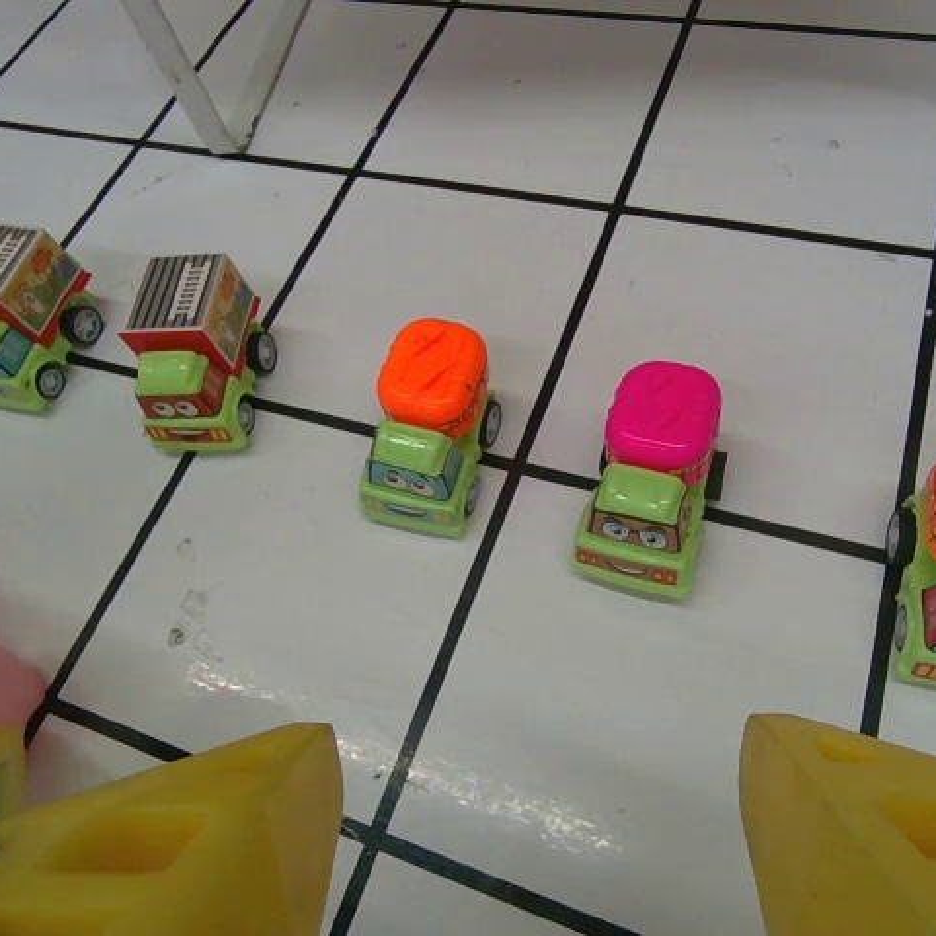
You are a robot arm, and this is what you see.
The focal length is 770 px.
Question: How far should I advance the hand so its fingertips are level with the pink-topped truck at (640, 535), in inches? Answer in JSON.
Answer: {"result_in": 3.3}

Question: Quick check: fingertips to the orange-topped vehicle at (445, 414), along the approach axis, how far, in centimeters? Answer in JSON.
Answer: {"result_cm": 10.8}

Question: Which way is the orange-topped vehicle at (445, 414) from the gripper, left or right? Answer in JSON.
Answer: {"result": "left"}

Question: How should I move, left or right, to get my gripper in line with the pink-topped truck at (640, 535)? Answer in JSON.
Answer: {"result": "right"}

